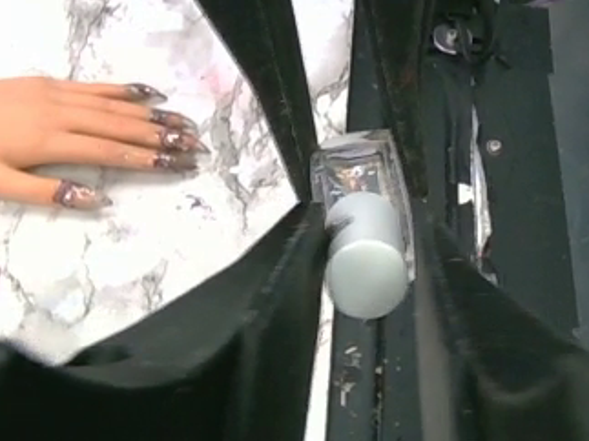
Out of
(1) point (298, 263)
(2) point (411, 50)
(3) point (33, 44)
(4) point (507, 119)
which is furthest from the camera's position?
(3) point (33, 44)

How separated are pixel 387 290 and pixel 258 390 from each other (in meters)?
0.047

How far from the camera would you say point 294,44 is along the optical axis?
15.9cm

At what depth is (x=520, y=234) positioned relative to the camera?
1.527 feet

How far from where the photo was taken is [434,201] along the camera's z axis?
1.577 ft

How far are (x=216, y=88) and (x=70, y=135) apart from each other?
0.107 m

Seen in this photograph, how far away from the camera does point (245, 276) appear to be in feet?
0.351

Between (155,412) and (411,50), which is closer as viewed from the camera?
(155,412)

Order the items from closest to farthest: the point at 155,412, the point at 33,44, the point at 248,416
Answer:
1. the point at 155,412
2. the point at 248,416
3. the point at 33,44

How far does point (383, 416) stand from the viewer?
0.426 metres

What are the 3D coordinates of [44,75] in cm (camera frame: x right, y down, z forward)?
(-17.7, -10.5, 53.1)

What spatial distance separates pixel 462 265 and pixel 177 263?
37.2 centimetres

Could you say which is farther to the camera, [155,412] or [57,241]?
[57,241]

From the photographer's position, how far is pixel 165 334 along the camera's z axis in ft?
0.284

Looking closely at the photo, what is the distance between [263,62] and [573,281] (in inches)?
14.26

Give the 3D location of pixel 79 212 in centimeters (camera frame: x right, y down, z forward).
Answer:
(-13.7, -0.7, 48.4)

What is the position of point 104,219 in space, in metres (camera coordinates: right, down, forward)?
(-0.120, -0.002, 0.481)

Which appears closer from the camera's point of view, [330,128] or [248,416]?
[248,416]

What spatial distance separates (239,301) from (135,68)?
464 millimetres

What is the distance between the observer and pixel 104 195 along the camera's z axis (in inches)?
18.81

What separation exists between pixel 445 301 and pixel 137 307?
0.381 metres

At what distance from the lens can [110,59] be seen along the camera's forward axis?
53.5cm

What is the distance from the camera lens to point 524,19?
54.2 cm
